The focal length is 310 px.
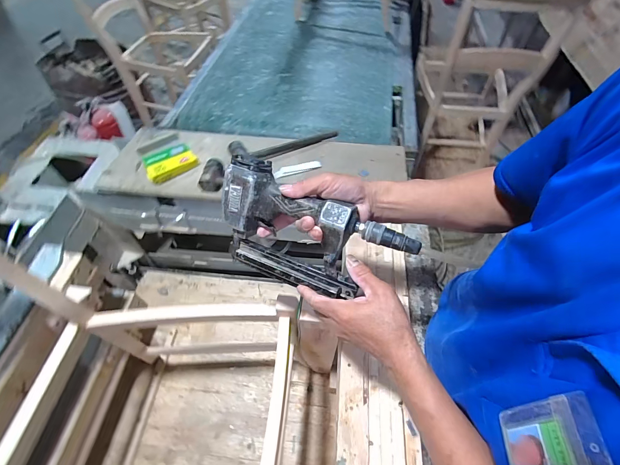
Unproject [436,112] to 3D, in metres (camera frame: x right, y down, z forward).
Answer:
(0.641, -0.610, 1.566)

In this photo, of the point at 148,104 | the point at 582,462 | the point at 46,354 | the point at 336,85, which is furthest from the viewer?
the point at 148,104

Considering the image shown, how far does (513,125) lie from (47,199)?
2.680 m

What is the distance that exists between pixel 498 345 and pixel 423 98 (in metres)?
1.850

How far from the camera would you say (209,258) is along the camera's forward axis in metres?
1.128

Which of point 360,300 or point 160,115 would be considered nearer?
point 360,300

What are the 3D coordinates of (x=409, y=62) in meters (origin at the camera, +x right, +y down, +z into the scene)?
(0.462, -0.791, 1.440)

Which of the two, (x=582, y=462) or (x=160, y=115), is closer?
(x=582, y=462)

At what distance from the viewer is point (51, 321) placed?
0.617 metres

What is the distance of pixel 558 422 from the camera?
204 mm

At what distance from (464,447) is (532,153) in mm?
305

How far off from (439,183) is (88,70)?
266.3 centimetres

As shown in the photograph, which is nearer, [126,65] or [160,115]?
[126,65]

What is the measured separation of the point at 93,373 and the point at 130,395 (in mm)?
180

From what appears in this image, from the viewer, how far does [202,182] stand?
0.791m

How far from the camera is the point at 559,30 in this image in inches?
43.21

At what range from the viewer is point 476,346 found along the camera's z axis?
12.93 inches

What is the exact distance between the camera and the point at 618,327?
180 millimetres

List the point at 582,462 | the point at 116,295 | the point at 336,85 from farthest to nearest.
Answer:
the point at 336,85
the point at 116,295
the point at 582,462

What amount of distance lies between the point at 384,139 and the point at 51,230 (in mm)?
1073

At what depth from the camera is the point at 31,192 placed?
935mm

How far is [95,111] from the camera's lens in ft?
4.707

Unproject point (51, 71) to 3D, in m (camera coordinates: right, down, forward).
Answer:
(-1.707, -1.069, 2.085)
